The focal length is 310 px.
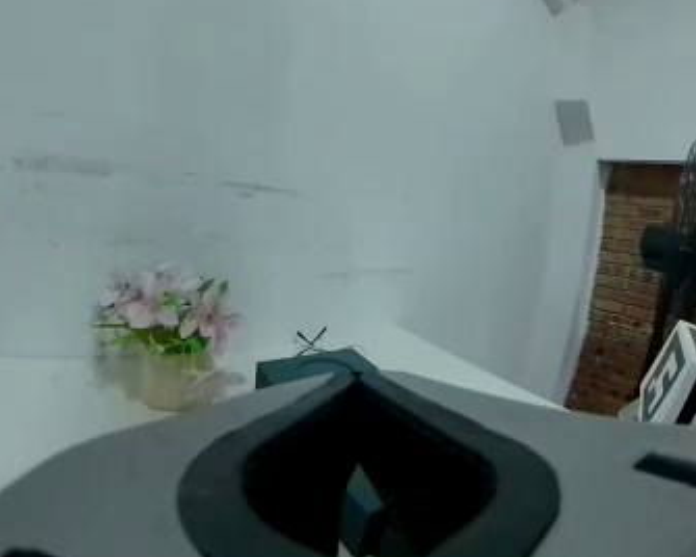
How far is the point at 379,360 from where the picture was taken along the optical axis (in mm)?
634

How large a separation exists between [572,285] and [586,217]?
1.048ft

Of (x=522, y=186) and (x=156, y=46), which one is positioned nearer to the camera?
(x=156, y=46)

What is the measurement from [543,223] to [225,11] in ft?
4.525

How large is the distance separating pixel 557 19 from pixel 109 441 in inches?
76.10

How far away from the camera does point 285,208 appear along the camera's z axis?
557 millimetres

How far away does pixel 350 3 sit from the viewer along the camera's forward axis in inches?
19.66

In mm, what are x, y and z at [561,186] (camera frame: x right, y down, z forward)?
(1007, -400, 1257)

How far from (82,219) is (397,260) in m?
0.636

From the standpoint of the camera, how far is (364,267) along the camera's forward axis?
2.286 ft

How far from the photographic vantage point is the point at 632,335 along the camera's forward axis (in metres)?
1.233

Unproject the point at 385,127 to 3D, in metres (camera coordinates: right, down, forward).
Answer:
(0.084, -0.331, 0.635)

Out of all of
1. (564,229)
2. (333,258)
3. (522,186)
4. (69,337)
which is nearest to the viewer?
(69,337)

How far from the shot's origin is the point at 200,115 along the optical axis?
1.406 ft

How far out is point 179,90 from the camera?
15.65 inches

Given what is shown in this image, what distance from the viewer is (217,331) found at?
0.370 meters

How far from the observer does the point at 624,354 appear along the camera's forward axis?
1266mm

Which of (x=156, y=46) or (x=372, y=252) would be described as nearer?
(x=156, y=46)

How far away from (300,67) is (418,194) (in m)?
0.405

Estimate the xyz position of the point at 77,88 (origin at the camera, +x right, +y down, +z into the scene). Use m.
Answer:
(-0.393, -0.254, 0.313)

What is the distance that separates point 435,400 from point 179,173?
0.494 metres

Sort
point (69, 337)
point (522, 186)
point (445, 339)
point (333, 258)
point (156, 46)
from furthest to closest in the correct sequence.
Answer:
point (522, 186) > point (445, 339) > point (333, 258) > point (69, 337) > point (156, 46)
